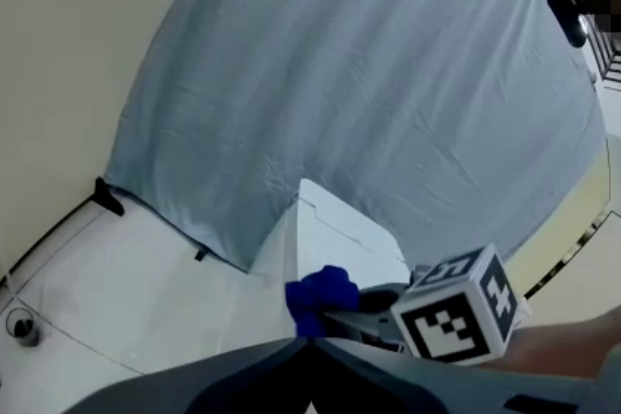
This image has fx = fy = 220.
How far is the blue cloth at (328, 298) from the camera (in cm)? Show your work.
Physical size: about 9.1 cm
Opposite edges: (291, 315), (357, 287)
Size in pixels = sqrt((357 - 291)^2 + (315 - 287)^2) = 72 px
Distance from the camera = focal length * physical size / size in pixels = 220 * 9.1 / 72 = 27.8 cm
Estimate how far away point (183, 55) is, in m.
0.57
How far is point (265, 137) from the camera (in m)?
0.71
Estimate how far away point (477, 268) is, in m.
0.13
